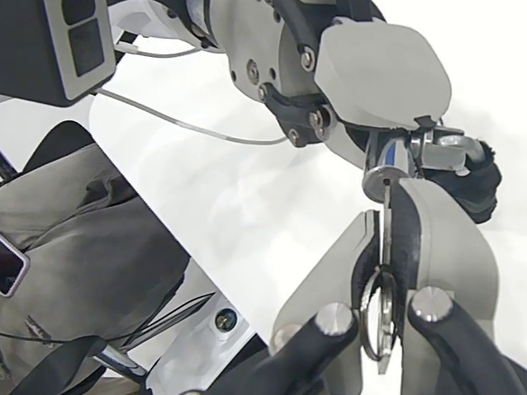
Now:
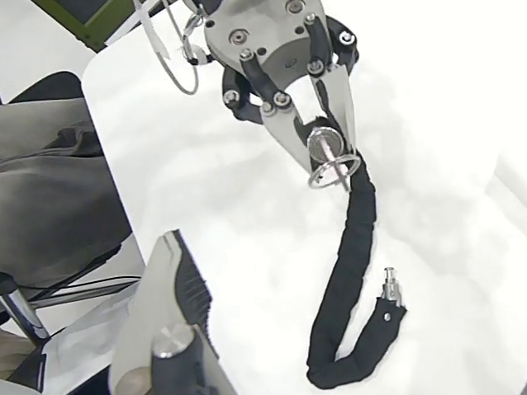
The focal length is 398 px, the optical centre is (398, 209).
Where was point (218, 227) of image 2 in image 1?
[281, 237]
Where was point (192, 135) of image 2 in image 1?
[222, 154]
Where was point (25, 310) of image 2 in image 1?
[118, 357]
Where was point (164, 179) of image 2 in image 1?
[211, 207]
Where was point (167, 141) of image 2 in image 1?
[199, 168]
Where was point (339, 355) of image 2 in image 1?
hidden
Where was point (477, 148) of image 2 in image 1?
[523, 84]
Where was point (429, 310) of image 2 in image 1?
[519, 266]
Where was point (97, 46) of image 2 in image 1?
hidden
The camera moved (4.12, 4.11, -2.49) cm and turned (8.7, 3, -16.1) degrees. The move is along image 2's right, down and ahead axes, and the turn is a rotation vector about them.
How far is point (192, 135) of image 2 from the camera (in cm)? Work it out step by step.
Match in image 1: (222, 154)
Lens distortion: small
With the camera's turn undone = (222, 154) rotated by (-8.7, -3, 16.1) degrees = (214, 164)
Shift in y = 164 - 135 = 29 px
Pixels from centre = 164 - 209 = -45 px
Depth = (focal length * move down - pixels from centre * move ahead) / shift = (398 * 4.11 - (-45) * (-2.49)) / 29 = (1635.78 - 112.05) / 29 = 1523.73 / 29 = 52.5 cm
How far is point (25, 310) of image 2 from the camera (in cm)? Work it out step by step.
Match in image 1: (118, 357)
Lens distortion: too large to triangulate
Estimated depth ≈ 67.2 cm
